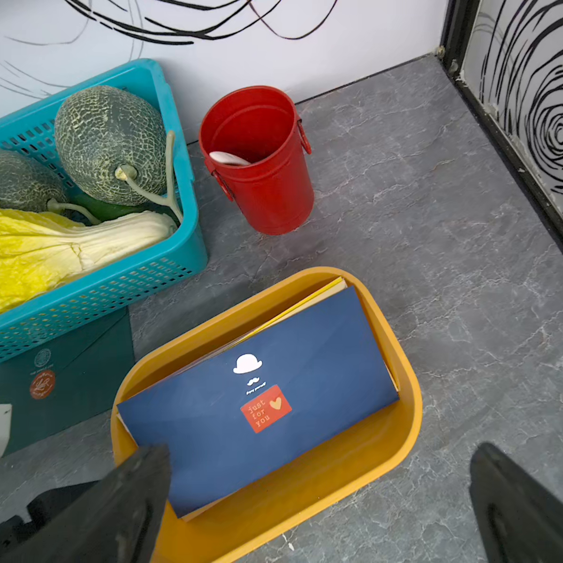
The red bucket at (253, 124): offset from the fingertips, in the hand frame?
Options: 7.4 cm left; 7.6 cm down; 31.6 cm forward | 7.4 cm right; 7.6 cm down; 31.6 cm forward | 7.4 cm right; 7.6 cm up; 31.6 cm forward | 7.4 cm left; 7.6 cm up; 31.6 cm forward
7.4 cm left; 7.6 cm up; 31.6 cm forward
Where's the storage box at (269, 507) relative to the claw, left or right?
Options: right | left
left
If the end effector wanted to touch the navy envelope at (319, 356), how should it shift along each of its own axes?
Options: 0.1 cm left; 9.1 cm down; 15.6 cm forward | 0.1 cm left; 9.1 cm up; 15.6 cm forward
0.1 cm left; 9.1 cm down; 15.6 cm forward
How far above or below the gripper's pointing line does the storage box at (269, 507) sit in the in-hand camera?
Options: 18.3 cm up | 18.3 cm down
18.3 cm down
